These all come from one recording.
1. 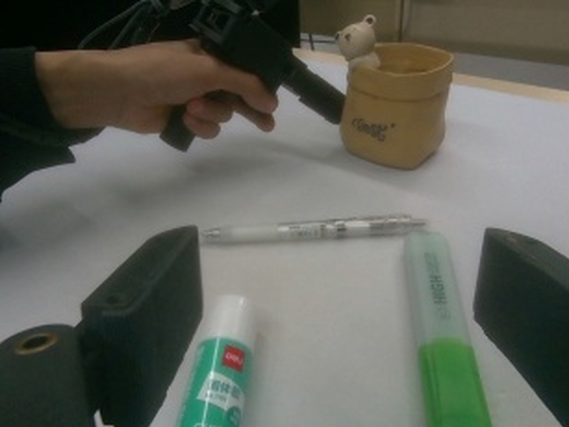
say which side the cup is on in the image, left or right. right
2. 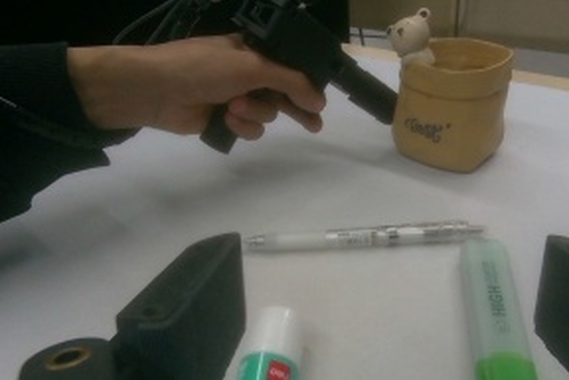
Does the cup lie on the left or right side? right
